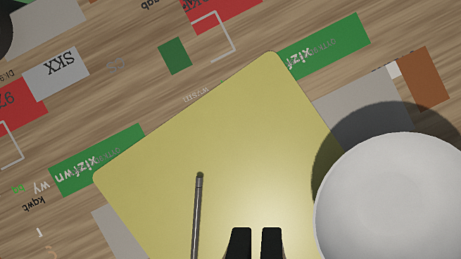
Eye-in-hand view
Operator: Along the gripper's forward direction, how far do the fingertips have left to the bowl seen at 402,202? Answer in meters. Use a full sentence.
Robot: The forward offset of the bowl seen at 402,202 from the gripper's fingertips along the gripper's pointing direction is 0.247 meters.
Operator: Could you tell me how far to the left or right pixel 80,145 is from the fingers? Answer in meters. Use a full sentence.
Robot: To be in line with pixel 80,145, the fingertips should slide 0.225 meters left.
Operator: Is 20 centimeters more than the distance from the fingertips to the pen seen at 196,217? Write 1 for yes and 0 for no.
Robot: 0
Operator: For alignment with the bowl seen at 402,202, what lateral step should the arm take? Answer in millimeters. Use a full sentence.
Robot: The arm's lateral step to align the jaws with the bowl seen at 402,202 is 160 millimeters right.
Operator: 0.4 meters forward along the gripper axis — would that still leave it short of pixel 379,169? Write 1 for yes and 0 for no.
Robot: 0
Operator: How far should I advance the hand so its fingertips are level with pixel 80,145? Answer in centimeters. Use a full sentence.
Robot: In the gripper's forward direction, the gap from the tips to pixel 80,145 measures 25.9 centimeters.
